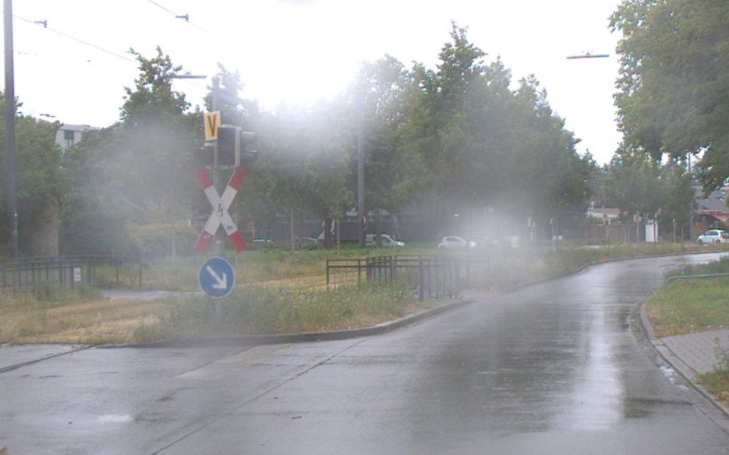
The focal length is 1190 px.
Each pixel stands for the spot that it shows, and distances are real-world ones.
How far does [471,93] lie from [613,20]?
85.2 feet

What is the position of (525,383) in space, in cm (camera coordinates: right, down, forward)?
(170, 156, 1239)

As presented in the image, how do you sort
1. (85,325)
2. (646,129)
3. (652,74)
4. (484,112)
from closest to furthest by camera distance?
1. (85,325)
2. (484,112)
3. (646,129)
4. (652,74)

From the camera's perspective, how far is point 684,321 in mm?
19817

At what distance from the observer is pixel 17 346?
17149 millimetres

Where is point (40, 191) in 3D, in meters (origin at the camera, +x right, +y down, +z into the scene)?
(-13.82, -1.47, 52.71)

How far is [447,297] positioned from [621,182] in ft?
164

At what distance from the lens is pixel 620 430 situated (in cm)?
936

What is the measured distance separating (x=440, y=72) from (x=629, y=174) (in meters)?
39.5

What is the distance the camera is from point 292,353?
60.0 feet

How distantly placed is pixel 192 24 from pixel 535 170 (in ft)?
88.8

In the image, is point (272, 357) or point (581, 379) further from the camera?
point (272, 357)

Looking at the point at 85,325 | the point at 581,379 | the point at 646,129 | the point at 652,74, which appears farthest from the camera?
the point at 652,74

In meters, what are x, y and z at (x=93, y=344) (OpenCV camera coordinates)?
(-3.81, 1.59, 17.24)

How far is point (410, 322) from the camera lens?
70.4ft

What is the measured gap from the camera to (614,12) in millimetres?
60357

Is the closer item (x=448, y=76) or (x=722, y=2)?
(x=448, y=76)

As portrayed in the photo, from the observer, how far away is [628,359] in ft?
48.5

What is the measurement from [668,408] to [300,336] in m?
8.25

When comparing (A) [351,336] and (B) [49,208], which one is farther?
(B) [49,208]

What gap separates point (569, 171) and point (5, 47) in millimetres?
24084

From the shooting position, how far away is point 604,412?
1043cm

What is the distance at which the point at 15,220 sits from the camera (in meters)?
51.4
